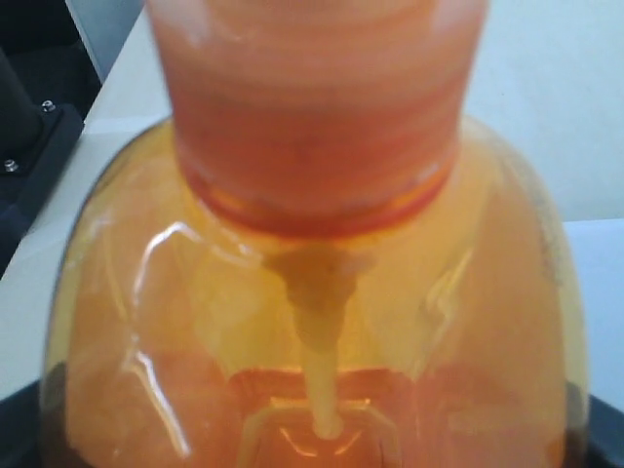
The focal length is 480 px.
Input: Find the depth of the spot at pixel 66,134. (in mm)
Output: ~379 mm.
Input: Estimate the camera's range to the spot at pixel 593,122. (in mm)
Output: ~373 mm.
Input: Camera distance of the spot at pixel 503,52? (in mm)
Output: ~449 mm.
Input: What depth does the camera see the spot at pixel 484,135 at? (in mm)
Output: ~373 mm.
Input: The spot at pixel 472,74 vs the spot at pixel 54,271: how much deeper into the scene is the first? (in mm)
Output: ~116 mm.
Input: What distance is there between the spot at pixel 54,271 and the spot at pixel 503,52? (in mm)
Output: ~414 mm.
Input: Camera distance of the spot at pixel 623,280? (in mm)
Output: ~277 mm.
